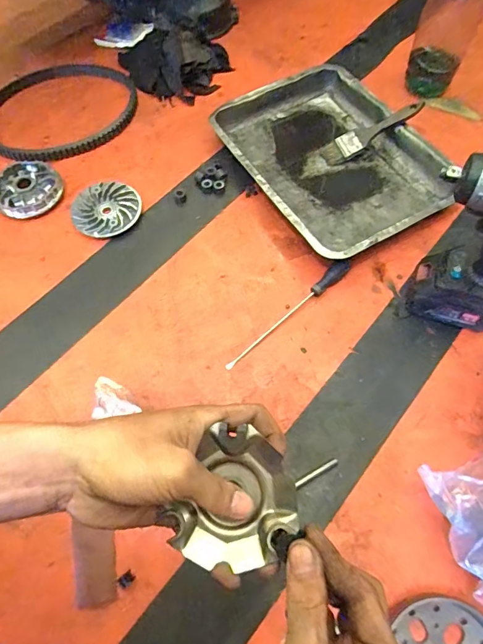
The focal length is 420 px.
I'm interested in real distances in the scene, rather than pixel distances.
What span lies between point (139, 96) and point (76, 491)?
2.679ft

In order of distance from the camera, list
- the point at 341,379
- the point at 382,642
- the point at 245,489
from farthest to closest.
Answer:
the point at 341,379, the point at 245,489, the point at 382,642

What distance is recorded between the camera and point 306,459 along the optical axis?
532 millimetres

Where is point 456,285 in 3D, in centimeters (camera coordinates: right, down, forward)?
(28.3, -4.8, 55.7)

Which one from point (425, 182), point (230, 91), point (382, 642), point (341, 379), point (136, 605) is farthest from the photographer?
point (230, 91)

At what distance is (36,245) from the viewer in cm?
67.8

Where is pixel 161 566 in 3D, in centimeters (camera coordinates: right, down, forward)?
(-9.1, 27.7, 48.1)

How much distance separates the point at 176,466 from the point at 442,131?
84.0 cm

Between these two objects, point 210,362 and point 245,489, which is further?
point 210,362

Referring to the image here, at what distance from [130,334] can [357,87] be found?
2.113 ft

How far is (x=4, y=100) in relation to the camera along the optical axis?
33.43 inches

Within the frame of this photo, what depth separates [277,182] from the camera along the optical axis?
0.74 metres

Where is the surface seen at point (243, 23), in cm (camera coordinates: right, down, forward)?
(0.3, -67.2, 95.7)

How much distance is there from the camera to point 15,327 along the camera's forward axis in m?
0.62

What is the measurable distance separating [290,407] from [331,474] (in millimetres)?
96

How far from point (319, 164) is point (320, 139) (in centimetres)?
5.3

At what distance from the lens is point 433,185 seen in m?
0.72

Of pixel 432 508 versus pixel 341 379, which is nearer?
pixel 432 508

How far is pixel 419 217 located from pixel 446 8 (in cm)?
41.8

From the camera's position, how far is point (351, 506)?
0.51 metres

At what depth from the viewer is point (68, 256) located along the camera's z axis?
671 mm

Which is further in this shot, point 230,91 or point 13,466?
point 230,91

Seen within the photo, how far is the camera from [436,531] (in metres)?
0.50
